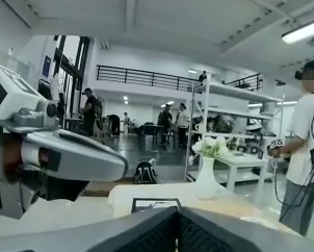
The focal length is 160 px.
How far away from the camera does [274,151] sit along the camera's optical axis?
1.02 meters

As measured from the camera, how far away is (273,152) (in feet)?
3.44

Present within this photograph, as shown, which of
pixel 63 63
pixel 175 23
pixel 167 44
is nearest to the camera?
pixel 175 23

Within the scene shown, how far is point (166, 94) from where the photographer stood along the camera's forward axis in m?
4.83

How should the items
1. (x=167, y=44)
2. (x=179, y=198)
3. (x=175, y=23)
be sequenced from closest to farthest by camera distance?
1. (x=179, y=198)
2. (x=175, y=23)
3. (x=167, y=44)

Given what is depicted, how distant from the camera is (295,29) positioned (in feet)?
4.68

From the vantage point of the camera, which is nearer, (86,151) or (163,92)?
(86,151)

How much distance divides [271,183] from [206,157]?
3458 mm

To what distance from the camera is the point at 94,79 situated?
5020 millimetres

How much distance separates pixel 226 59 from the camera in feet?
10.16

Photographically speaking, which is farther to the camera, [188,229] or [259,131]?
[259,131]

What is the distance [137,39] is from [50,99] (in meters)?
2.07

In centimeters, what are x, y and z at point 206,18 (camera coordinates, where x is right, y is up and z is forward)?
(75.8, 178.1, 218.4)

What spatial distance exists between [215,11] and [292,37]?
48.00 inches

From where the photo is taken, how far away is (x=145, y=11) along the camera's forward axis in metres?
2.24

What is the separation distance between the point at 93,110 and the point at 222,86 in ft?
10.06

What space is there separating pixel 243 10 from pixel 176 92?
122.08 inches

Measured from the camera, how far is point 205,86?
249.2 cm

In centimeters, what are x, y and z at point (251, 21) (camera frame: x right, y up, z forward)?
(148.0, 174.4, 199.1)

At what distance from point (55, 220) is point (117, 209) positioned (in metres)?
1.56

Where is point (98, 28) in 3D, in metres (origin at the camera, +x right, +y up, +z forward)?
(-1.094, 1.730, 2.525)

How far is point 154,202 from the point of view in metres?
0.63

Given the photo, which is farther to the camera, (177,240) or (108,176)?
(108,176)
